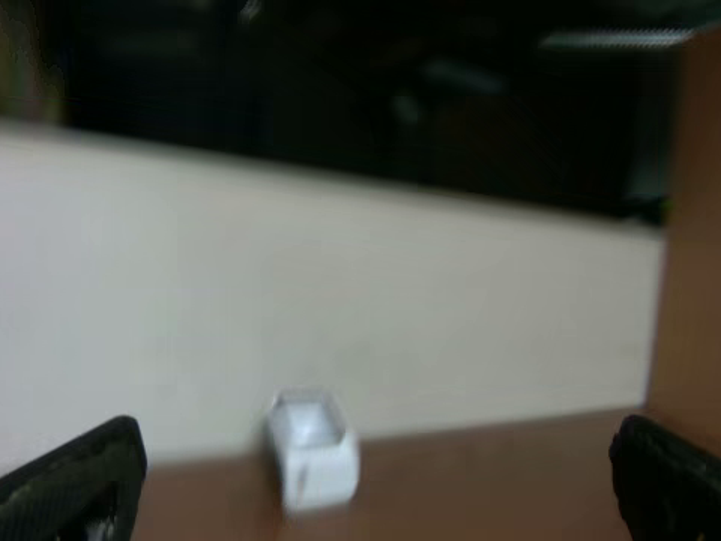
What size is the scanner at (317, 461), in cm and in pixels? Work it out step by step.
Real size ≈ 14.2 cm
Endpoints: (300, 390), (328, 507)
Size in the image = √((328 - 300)² + (507 - 390)²) = 120 px
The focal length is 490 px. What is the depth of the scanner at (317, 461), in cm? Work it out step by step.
Depth = focal length · real size / size in the image = 490 · 14.2 / 120 = 58.0 cm
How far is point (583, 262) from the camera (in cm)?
91.1
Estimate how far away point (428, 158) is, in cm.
88.9
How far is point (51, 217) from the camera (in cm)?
51.7
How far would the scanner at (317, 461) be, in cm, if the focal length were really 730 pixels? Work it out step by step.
Depth = focal length · real size / size in the image = 730 · 14.2 / 120 = 86.4 cm
